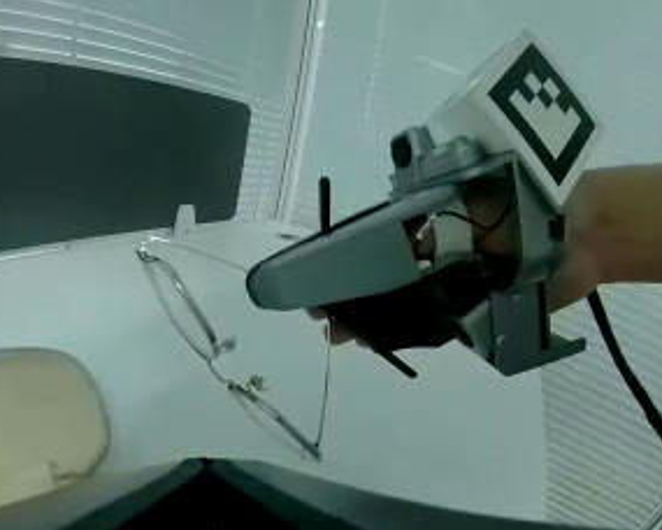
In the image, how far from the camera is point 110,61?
0.404 m

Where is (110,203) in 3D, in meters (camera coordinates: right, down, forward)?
(-0.319, -0.099, 0.444)

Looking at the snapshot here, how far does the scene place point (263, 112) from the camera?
0.771 m

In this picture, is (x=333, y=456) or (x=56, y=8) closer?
(x=333, y=456)

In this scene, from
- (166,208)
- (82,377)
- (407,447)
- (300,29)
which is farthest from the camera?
(300,29)

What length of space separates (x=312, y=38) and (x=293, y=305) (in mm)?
892

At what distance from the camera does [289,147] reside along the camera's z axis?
0.891m

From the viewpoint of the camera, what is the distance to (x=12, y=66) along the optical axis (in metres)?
0.261

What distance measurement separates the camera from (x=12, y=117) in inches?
11.01

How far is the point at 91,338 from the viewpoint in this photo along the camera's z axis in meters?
0.243

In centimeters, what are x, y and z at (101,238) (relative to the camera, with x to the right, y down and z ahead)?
(-34.0, -4.7, 44.7)

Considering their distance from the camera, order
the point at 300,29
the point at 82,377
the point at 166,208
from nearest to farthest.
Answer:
the point at 82,377 < the point at 166,208 < the point at 300,29

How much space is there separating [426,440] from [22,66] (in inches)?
21.94

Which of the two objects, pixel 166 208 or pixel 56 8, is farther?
pixel 166 208

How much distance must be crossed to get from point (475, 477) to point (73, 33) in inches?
25.55

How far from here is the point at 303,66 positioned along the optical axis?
83.9cm

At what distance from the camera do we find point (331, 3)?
80.1 centimetres

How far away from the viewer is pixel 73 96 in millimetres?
343

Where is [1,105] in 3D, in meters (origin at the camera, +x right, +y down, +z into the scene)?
(-0.354, -0.198, 0.263)

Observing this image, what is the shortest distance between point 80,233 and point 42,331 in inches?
9.55

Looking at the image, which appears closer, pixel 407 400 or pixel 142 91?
pixel 407 400

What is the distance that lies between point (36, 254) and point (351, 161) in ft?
2.342

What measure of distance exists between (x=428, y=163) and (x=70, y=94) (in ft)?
1.414
